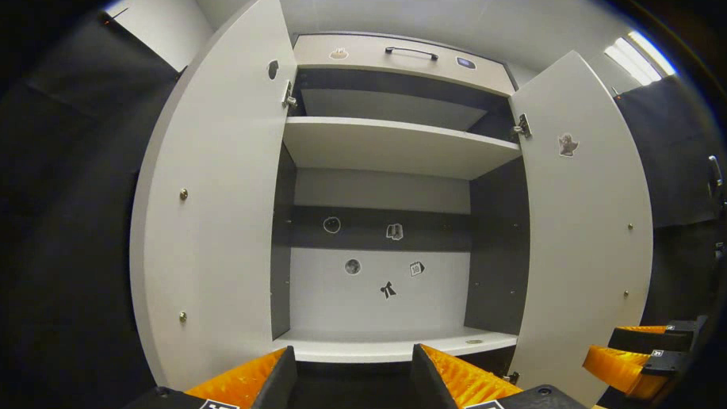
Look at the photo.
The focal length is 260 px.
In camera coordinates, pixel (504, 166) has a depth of 19.1 inches.
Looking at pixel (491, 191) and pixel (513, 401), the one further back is pixel (491, 191).
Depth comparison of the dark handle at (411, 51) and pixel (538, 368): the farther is the dark handle at (411, 51).
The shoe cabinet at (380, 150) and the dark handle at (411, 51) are 10.0 inches apart.
